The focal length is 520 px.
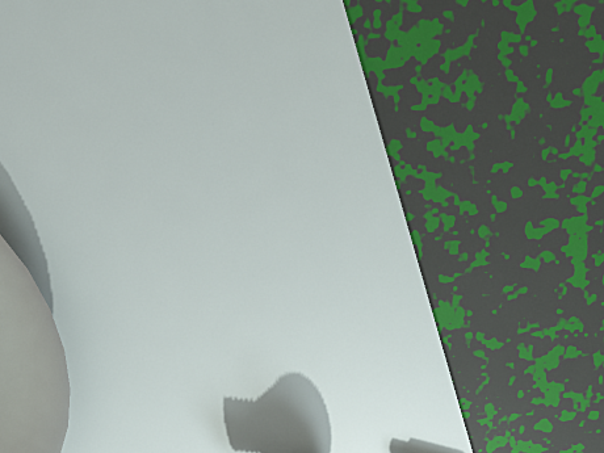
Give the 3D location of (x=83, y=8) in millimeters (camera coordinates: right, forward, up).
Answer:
(-95, 228, 95)

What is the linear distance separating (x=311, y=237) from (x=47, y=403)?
15.9 cm

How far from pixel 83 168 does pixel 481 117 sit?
190 mm

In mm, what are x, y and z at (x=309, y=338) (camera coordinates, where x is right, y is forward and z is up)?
(4, 276, -59)

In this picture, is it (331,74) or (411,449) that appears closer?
(331,74)

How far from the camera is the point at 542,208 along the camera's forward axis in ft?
0.853

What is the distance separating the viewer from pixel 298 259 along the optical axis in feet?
0.864

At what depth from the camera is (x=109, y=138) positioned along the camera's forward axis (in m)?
0.245

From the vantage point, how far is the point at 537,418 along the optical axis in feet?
0.972

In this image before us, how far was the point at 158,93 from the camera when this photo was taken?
9.41 inches

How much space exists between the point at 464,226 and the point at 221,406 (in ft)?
0.532

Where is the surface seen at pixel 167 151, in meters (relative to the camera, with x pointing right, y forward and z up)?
(-0.063, 0.247, 0.035)

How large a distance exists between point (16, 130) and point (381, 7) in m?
0.176

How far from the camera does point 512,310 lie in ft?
0.907

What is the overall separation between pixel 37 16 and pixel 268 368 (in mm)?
201

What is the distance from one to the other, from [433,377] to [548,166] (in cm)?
12.5

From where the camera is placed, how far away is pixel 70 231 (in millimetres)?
258

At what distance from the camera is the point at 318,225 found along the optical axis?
25.8 centimetres

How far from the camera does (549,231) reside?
26.4 centimetres
